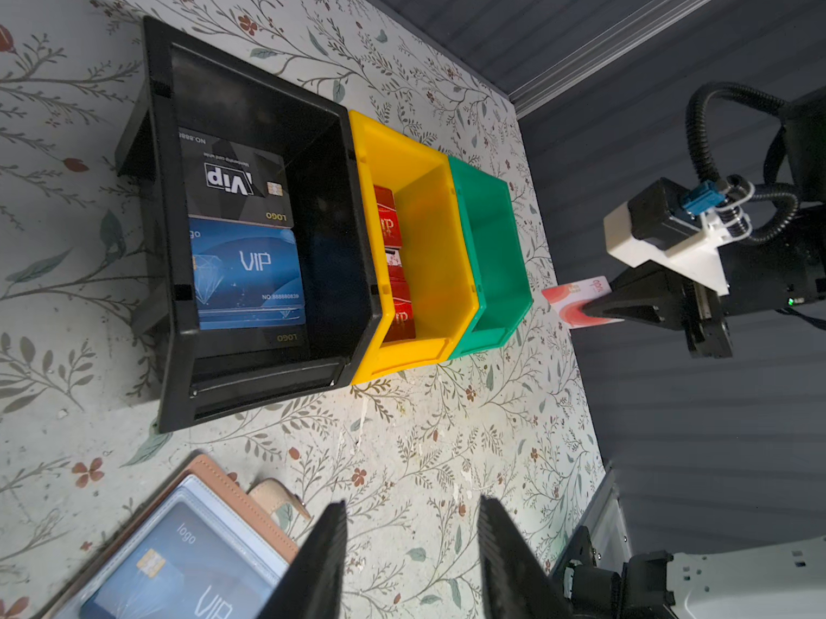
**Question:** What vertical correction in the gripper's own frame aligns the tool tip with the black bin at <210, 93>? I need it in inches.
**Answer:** 4 in up.

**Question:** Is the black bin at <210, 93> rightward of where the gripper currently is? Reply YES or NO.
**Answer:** NO.

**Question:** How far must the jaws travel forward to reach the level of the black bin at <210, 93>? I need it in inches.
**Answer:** 7 in.

